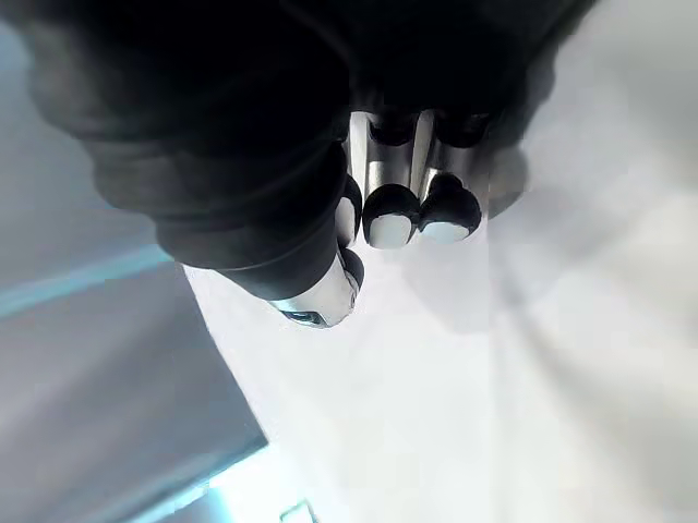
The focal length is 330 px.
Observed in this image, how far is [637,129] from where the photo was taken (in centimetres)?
8.3

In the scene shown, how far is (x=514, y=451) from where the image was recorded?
0.484 ft

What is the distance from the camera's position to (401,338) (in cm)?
18.4

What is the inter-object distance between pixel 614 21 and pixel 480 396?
14.0 centimetres

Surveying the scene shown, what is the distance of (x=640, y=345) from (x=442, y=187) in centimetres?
7.6

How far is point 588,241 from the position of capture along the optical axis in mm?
101

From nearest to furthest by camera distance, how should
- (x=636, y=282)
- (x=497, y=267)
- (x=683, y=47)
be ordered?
1. (x=683, y=47)
2. (x=636, y=282)
3. (x=497, y=267)

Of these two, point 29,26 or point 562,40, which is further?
point 562,40

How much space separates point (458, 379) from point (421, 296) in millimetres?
44

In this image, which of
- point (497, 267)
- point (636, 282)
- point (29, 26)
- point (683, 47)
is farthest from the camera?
point (497, 267)

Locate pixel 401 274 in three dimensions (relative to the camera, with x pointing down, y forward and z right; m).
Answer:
(0.000, 0.170, 0.032)

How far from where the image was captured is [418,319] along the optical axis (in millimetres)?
170

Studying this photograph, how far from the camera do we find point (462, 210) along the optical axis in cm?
10.4

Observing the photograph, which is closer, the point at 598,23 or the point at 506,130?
the point at 598,23

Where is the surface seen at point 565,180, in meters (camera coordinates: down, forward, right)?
(-0.029, 0.101, 0.069)

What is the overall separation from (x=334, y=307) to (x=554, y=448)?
111 mm

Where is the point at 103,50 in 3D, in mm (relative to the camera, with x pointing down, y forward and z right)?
(-26, 38, -27)

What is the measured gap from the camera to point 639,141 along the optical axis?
0.275ft

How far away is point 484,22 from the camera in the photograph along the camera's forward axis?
0.226 ft

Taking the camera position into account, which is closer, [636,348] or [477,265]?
[636,348]

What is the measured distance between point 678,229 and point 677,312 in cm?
2.3

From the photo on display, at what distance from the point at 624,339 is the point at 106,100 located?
13.8 cm

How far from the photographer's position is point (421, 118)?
0.364 feet
